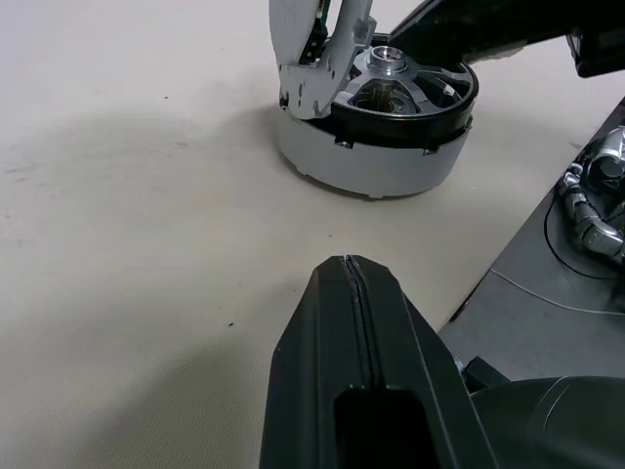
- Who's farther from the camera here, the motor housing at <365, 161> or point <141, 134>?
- point <141, 134>
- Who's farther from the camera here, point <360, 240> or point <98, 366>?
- point <360, 240>
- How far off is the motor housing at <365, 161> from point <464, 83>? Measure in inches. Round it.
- 2 in
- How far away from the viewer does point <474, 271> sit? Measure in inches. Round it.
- 6 in
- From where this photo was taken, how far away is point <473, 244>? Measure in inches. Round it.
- 7 in
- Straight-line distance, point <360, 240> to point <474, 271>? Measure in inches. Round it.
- 2 in
